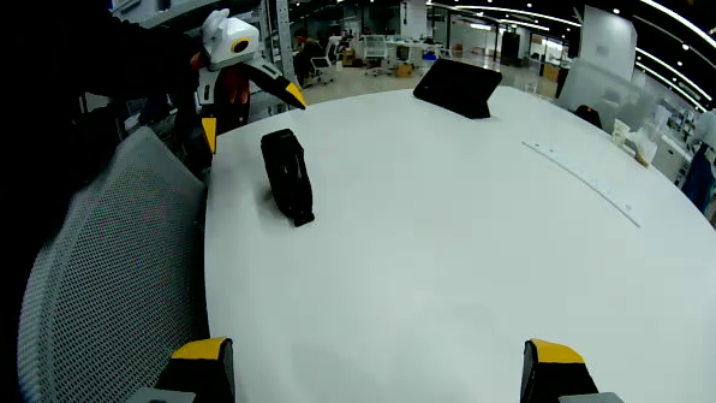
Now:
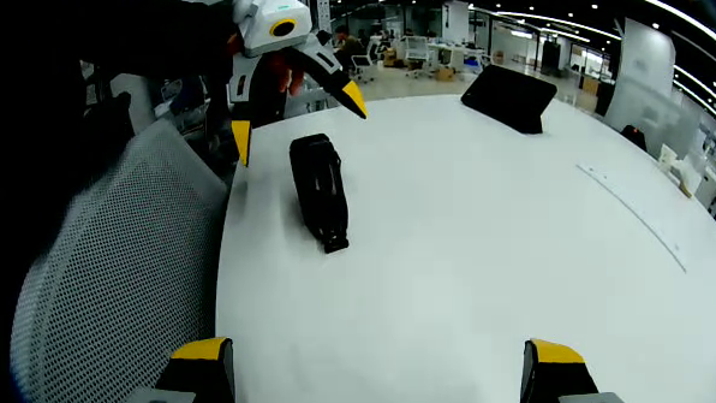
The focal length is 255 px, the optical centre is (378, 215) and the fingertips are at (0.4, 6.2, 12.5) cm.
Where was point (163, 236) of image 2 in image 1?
[153, 230]
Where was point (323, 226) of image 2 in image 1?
[292, 205]
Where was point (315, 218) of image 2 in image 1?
[284, 198]
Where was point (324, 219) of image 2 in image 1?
[293, 199]
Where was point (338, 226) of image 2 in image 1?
[305, 205]
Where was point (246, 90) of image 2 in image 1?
[211, 96]
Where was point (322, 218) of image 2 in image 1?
[291, 199]
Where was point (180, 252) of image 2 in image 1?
[168, 243]
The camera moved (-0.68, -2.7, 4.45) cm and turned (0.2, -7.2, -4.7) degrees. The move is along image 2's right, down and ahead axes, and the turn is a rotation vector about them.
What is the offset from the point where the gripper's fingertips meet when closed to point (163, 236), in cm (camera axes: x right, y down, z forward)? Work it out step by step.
Match in image 1: (153, 230)
Lens distortion: too large to triangulate
Depth by eye ≈ 20.1 cm
Right of the camera ≈ -22.9 cm
Down from the camera ≈ 2.2 cm
Offset = (right, down, depth) - fingertips = (-22.9, 2.2, 20.1) - (0.4, 6.2, 12.5) = (-23.3, -4.0, 7.6) cm
Is that point where the fingertips would close? no
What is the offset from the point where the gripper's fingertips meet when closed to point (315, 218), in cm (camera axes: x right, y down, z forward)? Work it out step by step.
Match in image 1: (284, 198)
Lens distortion: small
Without the rotation = (284, 198) rotated by (-0.2, 7.2, 4.7) degrees = (321, 193)
Parallax in y = 193 - 218 = -25 px
Pixels from centre = 193 - 215 = -22 px
Depth = (focal length · move down - pixels from centre · move ahead) / parallax = (255 · (-2.7) - (-22) · 4.45) / (-25) = (-688.5 - (-97.9)) / (-25) = -590.6 / (-25) = 23.6 cm
Right of the camera = (x - centre x) · depth / focal length = (315 - 378) · 23.6 / 255 = -5.8 cm
Down from the camera = (y - centre y) · depth / focal length = (218 - 215) · 23.6 / 255 = 0.3 cm
Offset = (right, down, depth) - fingertips = (-5.8, 0.3, 23.6) - (0.4, 6.2, 12.5) = (-6.2, -5.9, 11.1) cm
Is that point where the fingertips would close? no
